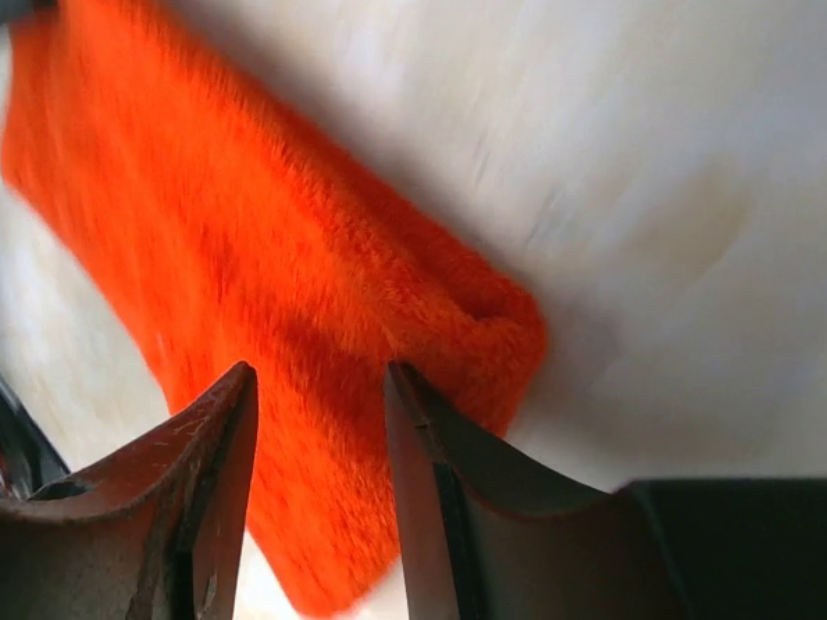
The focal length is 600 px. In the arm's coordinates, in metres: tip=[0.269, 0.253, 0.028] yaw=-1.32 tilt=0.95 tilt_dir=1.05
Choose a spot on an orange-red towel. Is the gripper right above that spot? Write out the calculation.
Orange-red towel: pixel (264, 262)
Where the gripper would land: (351, 362)
Error right in the picture ≈ -0.033 m
Error up in the picture ≈ 0.022 m
Picture right, in the arm's axes = (cos(yaw), sin(yaw)) = (cos(-1.32), sin(-1.32)) = (0.248, -0.969)
Picture up, in the arm's axes = (-sin(yaw), cos(yaw)) = (0.969, 0.248)
Move = error right × picture right + error up × picture up = -0.033 × (0.248, -0.969) + 0.022 × (0.969, 0.248) = (0.013, 0.037) m
Goal = tip + move = (0.269, 0.253) + (0.013, 0.037) = (0.282, 0.290) m
Distance to move = √(0.013² + 0.037²) = 0.039 m
Lined up (within 0.02 m)? 0.039 ≥ 0.02, so no
